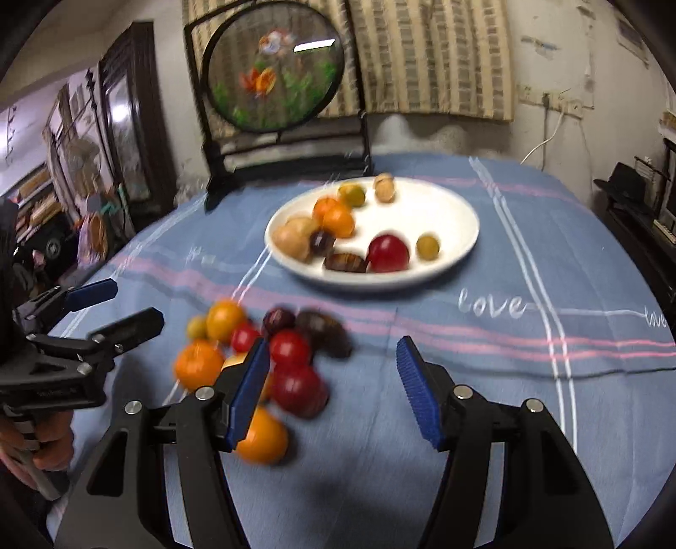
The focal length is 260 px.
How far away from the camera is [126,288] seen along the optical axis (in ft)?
1.01

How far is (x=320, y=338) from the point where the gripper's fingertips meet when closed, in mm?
51

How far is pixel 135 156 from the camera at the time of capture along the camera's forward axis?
1.13 m

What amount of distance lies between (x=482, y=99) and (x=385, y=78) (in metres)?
0.39

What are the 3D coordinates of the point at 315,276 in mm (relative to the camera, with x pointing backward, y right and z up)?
(-223, -16, -1)

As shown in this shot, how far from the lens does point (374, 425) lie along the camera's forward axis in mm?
146

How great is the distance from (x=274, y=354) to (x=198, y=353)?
2.30 inches

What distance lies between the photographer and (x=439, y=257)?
25.8cm

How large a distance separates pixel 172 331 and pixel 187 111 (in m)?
1.48

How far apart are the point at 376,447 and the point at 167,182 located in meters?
1.72

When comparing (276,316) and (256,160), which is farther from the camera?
(256,160)

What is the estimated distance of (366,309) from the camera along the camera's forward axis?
8.90 inches

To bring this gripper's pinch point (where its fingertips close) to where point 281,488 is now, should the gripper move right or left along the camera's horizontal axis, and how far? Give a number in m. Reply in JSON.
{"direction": "left", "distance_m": 0.034}

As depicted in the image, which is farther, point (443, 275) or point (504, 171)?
point (504, 171)

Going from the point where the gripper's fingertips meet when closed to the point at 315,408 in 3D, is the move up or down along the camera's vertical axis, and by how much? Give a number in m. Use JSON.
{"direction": "down", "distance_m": 0.046}

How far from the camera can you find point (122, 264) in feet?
1.19

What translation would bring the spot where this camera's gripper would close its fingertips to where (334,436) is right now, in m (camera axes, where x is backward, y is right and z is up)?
(-0.015, -0.001, -0.067)

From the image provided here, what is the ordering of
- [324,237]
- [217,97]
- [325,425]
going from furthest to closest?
[217,97], [324,237], [325,425]

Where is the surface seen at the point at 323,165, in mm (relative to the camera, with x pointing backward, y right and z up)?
(-471, -22, 213)

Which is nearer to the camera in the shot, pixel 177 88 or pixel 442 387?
pixel 442 387

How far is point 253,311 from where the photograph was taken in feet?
0.80

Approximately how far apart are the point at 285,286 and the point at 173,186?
155.8cm

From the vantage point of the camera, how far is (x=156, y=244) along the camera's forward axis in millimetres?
398

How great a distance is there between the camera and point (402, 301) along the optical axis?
0.745 feet

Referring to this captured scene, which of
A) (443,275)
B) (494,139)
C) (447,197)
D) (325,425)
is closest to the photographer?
(325,425)

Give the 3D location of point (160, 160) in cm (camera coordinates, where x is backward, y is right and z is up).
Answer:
(-120.3, -106.0, 69.8)

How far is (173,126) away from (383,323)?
170.3 centimetres
